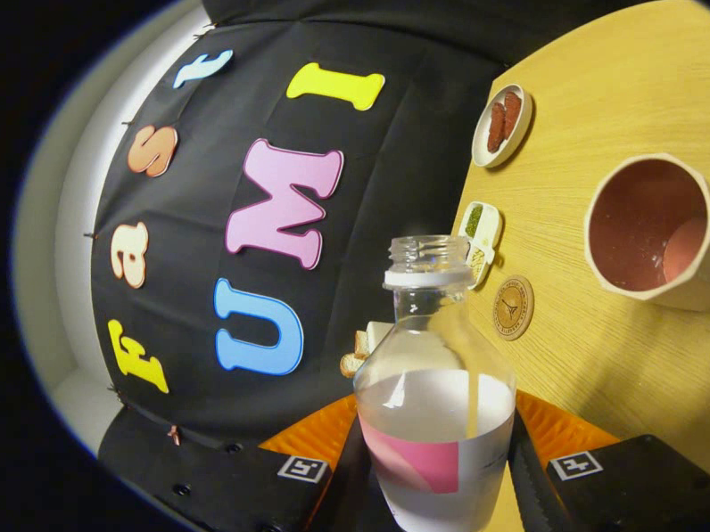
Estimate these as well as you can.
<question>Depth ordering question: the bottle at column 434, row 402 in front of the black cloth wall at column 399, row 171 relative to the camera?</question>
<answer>Yep</answer>
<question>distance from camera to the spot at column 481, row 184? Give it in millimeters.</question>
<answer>567 mm</answer>
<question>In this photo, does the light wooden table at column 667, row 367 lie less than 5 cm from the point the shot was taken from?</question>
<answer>Nope</answer>
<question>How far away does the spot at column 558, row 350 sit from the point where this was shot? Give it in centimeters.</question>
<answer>24.6 cm</answer>
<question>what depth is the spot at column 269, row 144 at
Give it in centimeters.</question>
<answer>73.5 cm</answer>
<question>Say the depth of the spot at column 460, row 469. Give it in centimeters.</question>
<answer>7.5 cm</answer>
